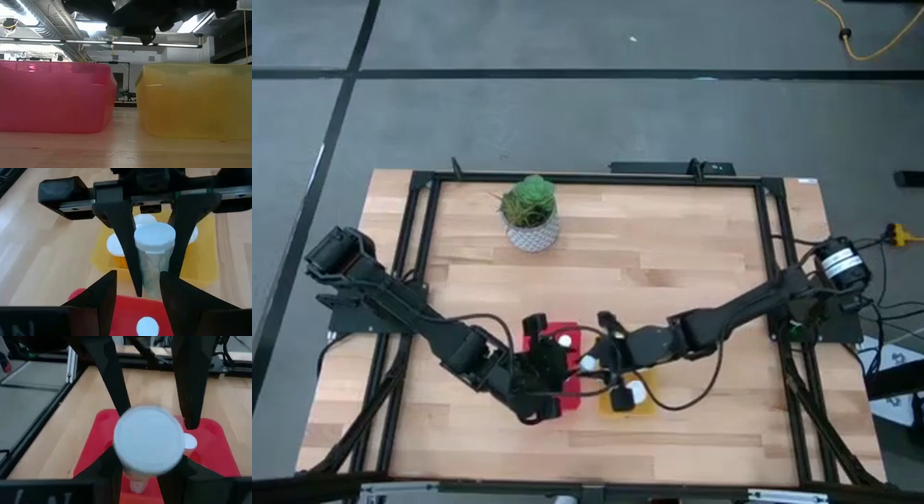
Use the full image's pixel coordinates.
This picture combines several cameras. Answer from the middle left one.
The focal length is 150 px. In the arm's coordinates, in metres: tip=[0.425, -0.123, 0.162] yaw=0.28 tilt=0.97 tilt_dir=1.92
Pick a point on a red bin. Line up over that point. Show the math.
Red bin: at (123, 317)
Going straight down, the gripper lands at: (139, 289)
Gap right in the image ≈ -0.023 m
Gap up in the image ≈ -0.003 m
Image right, in the arm's axes = (cos(yaw), sin(yaw)) = (cos(0.28), sin(0.28)) = (0.961, 0.276)
Image up, in the arm's axes = (-sin(yaw), cos(yaw)) = (-0.276, 0.961)
Move = gap right · image right + gap up · image up = -0.023 · (0.961, 0.276) + (-0.003) · (-0.276, 0.961) = (-0.021, -0.009) m
Target = tip + move = (0.425, -0.123) + (-0.021, -0.009) = (0.404, -0.132) m
Length of the move = √((-0.021)² + (-0.009)²) = 0.023 m
Lined up before moving (within 0.02 m)? 0.023 ≥ 0.02, so no
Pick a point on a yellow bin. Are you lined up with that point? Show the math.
Yellow bin: at (207, 256)
Going straight down, the gripper lands at: (139, 289)
Gap right in the image ≈ 0.118 m
Gap up in the image ≈ 0.097 m
Image right, in the arm's axes = (cos(yaw), sin(yaw)) = (cos(0.28), sin(0.28)) = (0.961, 0.276)
Image up, in the arm's axes = (-sin(yaw), cos(yaw)) = (-0.276, 0.961)
Move = gap right · image right + gap up · image up = 0.118 · (0.961, 0.276) + 0.097 · (-0.276, 0.961) = (0.087, 0.126) m
Target = tip + move = (0.425, -0.123) + (0.087, 0.126) = (0.512, 0.003) m
Length of the move = √(0.087² + 0.126²) = 0.153 m
Lined up (within 0.02 m)? 0.153 ≥ 0.02, so no
